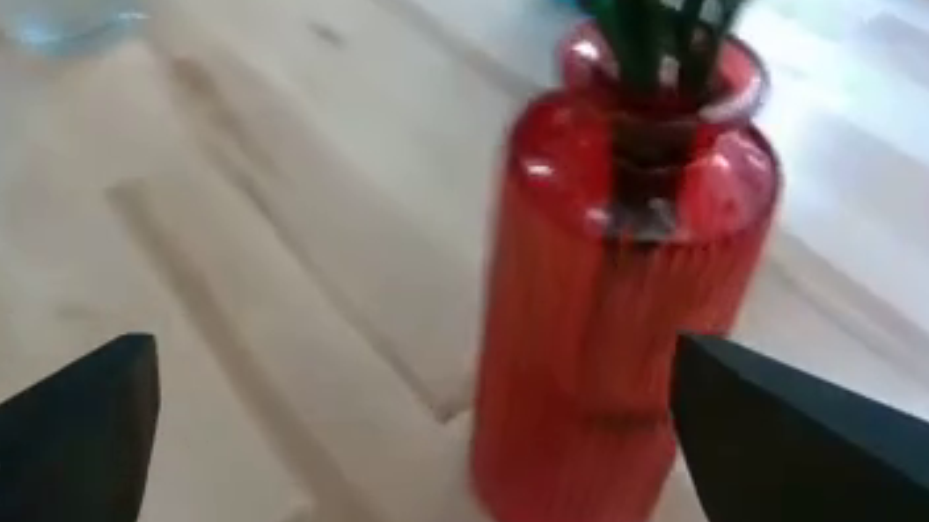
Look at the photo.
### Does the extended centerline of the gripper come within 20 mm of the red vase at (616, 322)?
no

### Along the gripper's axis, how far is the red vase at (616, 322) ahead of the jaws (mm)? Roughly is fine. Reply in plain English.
Measured along the approach axis, the fingertips are short of the red vase at (616, 322) by 52 mm.

